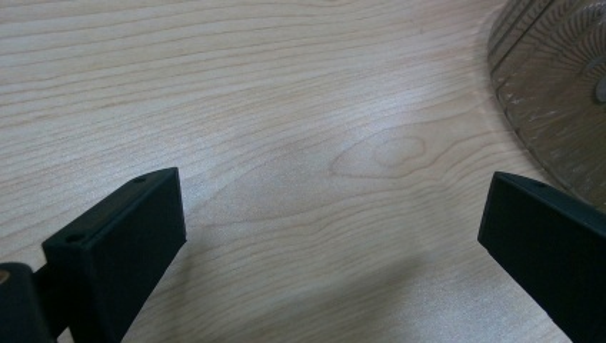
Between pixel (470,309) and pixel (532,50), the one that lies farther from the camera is pixel (532,50).
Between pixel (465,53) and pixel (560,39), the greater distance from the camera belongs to pixel (465,53).
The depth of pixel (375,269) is 10.9 centimetres.
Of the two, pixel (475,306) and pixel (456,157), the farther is pixel (456,157).
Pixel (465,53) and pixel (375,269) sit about 12.7 centimetres from each other.
